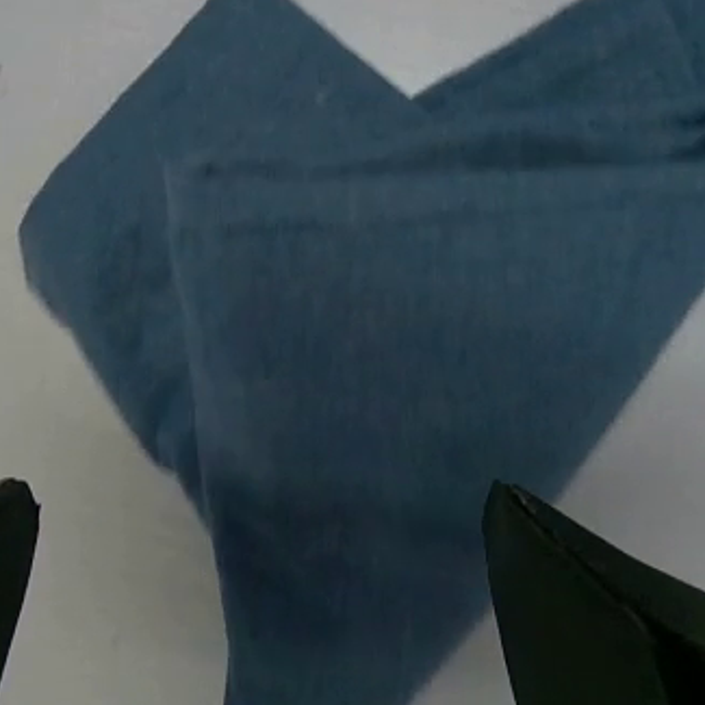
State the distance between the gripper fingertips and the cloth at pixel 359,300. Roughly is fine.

Roughly 12 cm.

